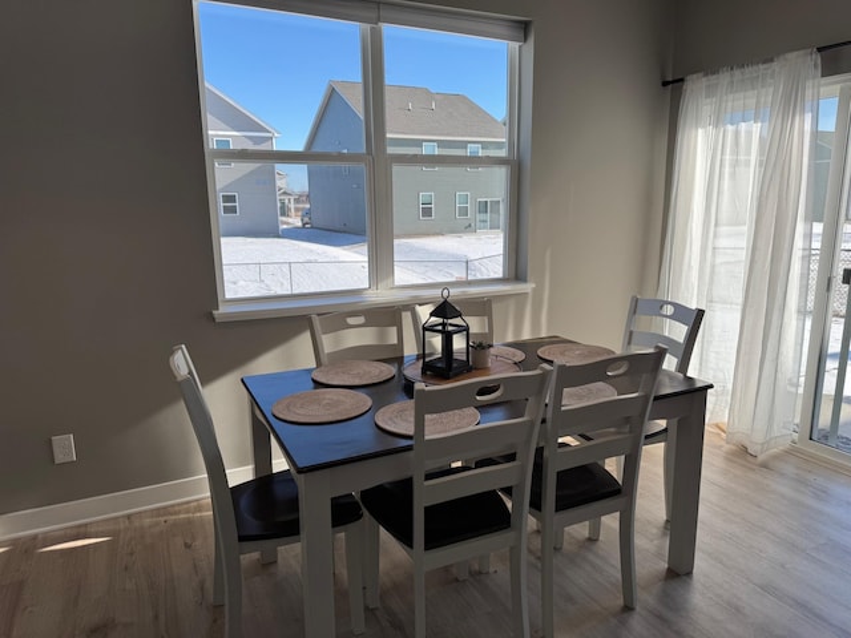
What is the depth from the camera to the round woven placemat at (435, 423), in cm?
170.9
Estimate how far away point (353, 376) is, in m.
2.164
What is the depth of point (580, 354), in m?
2.391
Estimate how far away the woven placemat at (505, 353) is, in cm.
239.5
